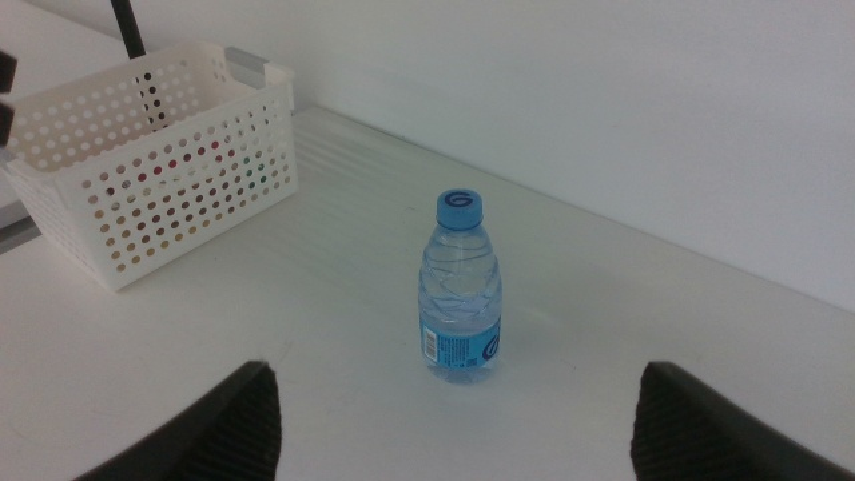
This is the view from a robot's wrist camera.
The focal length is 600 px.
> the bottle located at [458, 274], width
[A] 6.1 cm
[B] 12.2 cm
A
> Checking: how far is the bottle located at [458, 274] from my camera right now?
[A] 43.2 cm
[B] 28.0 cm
A
